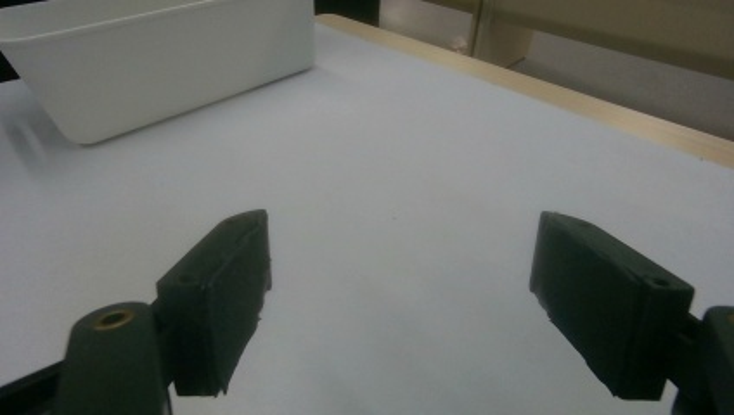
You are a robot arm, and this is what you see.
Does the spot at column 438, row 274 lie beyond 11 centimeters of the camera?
yes
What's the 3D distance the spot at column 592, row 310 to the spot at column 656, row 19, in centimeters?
166.2 centimeters
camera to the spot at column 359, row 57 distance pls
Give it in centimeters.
46.7 centimeters
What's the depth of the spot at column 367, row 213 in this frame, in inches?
10.6 inches
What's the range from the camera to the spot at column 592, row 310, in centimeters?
7.6 centimeters
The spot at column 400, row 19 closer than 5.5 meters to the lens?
yes
